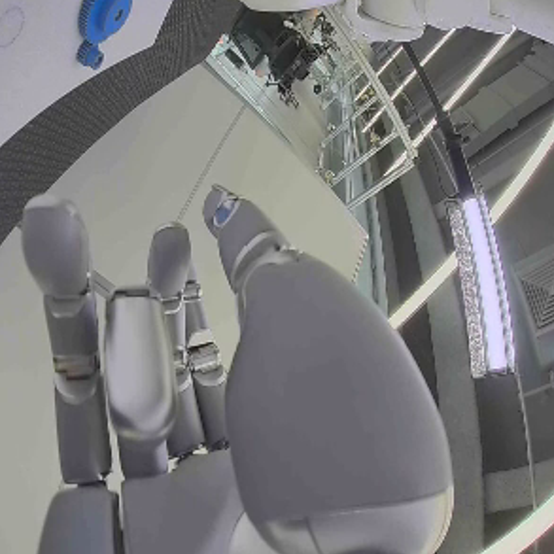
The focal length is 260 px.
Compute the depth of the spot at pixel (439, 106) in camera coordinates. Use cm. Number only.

61.4

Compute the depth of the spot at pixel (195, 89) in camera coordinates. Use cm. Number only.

120.4

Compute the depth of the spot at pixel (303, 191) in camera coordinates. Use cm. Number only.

152.3

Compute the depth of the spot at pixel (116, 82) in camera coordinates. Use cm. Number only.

27.2

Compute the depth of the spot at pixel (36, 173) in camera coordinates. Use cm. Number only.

20.8

